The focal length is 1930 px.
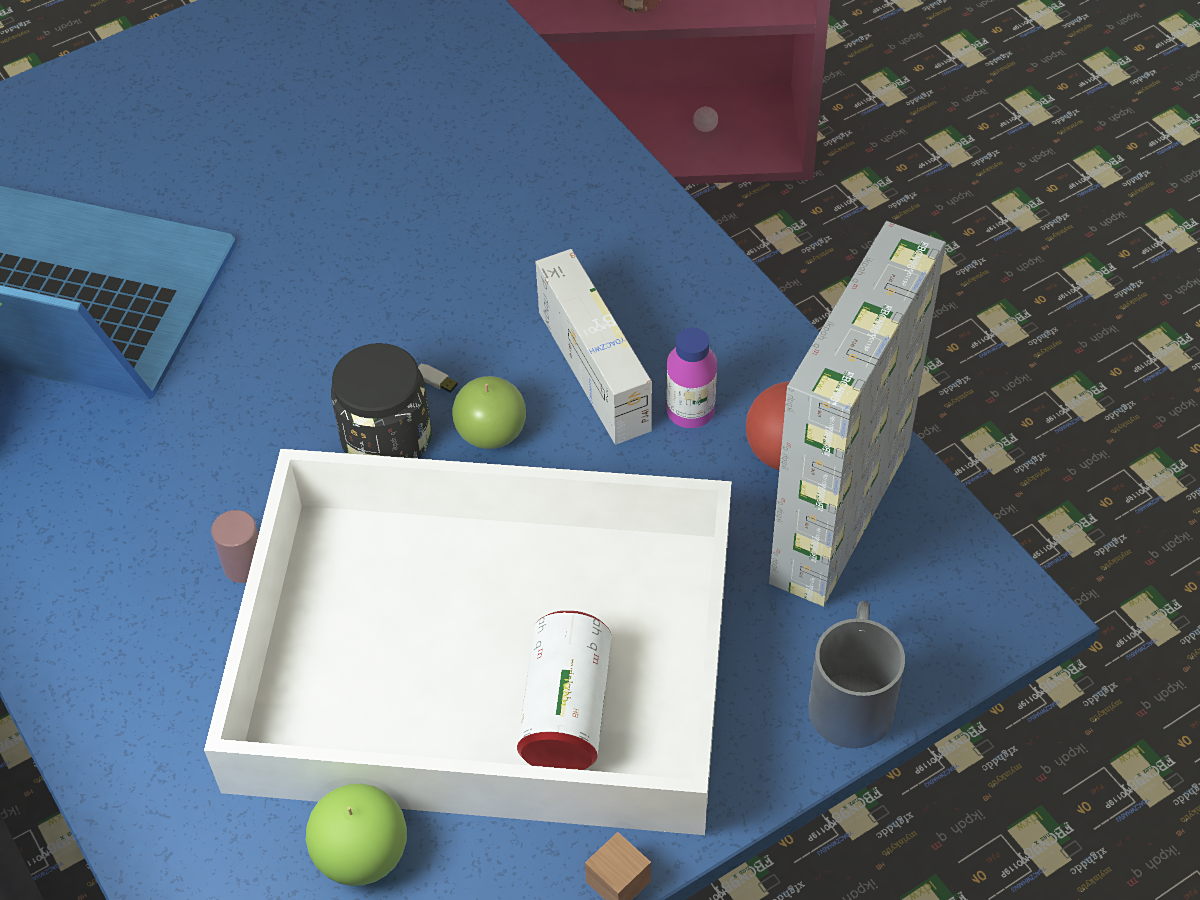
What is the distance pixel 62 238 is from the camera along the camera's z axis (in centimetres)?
195.2

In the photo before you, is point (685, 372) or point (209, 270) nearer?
point (685, 372)

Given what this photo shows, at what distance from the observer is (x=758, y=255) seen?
2.94 meters

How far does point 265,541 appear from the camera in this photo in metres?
1.65

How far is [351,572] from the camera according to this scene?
1713mm

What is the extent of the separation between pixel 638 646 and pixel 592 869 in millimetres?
227

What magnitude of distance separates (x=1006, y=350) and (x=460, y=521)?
131.3 cm

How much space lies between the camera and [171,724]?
5.345ft

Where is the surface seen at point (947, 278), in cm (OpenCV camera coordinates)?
(52.5, -25.9, 290.6)

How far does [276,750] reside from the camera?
5.013 ft

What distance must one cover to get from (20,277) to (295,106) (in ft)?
1.17

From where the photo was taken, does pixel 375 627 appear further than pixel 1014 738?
No

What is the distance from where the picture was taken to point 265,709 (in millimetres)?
1632

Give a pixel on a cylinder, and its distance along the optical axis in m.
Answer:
(235, 543), 1.665 m

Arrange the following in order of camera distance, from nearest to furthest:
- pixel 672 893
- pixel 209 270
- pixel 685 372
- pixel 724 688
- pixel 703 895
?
pixel 672 893
pixel 724 688
pixel 685 372
pixel 209 270
pixel 703 895

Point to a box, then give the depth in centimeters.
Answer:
(853, 411), 147.4 centimeters

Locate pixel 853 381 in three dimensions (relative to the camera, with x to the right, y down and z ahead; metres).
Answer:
(0.194, -0.053, 1.477)

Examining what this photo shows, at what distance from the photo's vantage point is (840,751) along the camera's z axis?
5.252ft

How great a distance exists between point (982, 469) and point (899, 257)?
3.910 feet
